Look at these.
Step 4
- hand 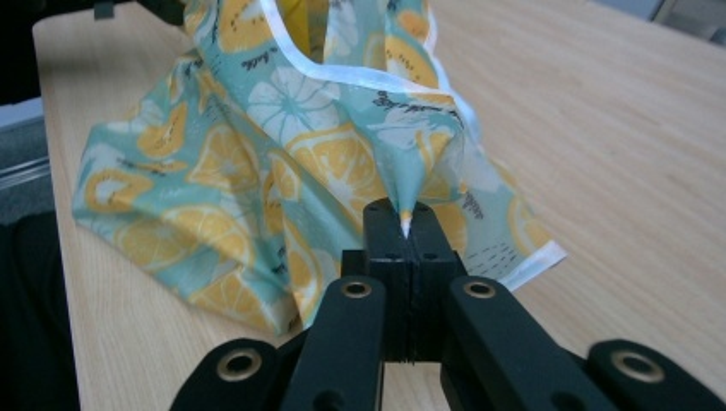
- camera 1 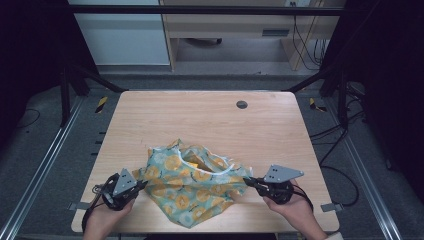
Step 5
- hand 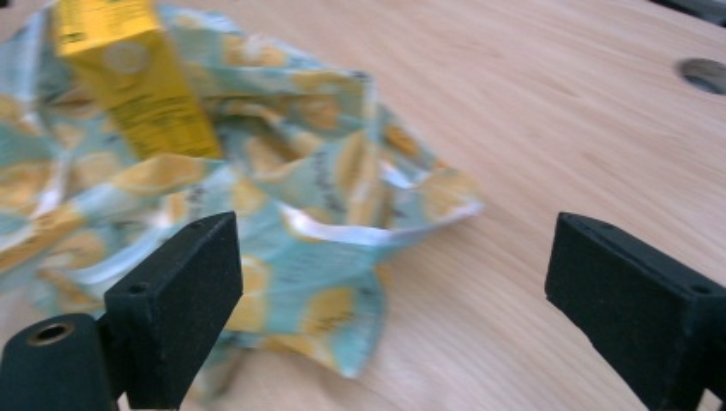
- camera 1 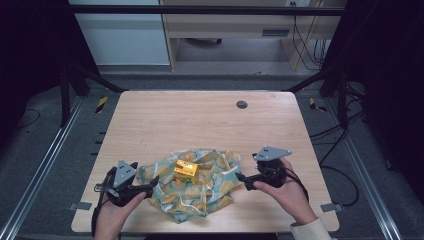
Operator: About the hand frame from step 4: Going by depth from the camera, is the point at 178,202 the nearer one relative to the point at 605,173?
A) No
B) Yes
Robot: B) Yes
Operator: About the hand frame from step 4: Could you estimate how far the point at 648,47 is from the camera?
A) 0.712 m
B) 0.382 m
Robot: B) 0.382 m
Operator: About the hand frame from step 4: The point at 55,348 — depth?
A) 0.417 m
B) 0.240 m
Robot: B) 0.240 m
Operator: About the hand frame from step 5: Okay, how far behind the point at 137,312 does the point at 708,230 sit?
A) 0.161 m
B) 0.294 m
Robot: A) 0.161 m
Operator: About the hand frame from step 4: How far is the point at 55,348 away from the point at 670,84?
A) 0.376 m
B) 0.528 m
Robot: B) 0.528 m
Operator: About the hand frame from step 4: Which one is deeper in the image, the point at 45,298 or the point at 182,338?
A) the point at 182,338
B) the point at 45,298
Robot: B) the point at 45,298
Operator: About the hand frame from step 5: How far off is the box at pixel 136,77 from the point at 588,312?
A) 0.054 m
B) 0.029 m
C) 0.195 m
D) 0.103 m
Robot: C) 0.195 m
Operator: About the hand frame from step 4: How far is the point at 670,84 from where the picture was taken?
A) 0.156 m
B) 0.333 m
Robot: B) 0.333 m
